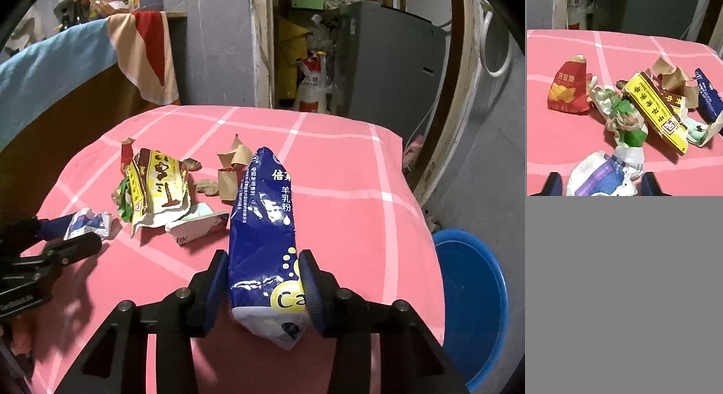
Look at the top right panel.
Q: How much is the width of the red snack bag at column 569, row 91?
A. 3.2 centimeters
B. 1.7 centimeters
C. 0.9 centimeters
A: A.
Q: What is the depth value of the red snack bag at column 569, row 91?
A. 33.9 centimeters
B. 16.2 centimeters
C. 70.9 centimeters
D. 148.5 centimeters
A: B.
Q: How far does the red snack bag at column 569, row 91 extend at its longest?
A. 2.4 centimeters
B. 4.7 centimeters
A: B.
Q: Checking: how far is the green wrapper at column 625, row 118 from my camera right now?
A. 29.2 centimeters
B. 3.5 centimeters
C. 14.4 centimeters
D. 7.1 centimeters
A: C.
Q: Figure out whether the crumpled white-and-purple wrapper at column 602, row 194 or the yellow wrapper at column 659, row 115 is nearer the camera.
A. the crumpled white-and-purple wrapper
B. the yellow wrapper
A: A.
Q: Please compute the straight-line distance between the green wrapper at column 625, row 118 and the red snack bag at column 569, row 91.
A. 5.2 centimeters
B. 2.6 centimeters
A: A.
